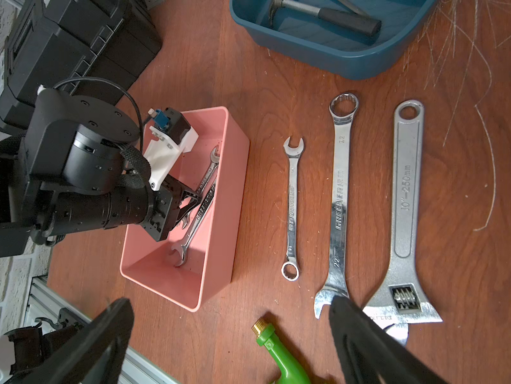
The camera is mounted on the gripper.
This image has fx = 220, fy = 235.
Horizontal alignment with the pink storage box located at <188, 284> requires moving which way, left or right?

left

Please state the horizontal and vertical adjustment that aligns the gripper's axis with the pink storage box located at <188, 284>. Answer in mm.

69 millimeters to the left and 168 millimeters down

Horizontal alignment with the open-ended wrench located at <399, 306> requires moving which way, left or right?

right

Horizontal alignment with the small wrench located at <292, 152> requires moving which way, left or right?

right

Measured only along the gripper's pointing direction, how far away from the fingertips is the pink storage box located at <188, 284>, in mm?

about 160 millimeters

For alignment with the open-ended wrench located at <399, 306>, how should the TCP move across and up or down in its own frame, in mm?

163 millimeters to the right and 104 millimeters down

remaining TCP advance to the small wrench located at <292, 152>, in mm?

about 225 millimeters

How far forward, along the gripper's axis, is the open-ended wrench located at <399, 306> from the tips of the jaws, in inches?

about 3.2 inches

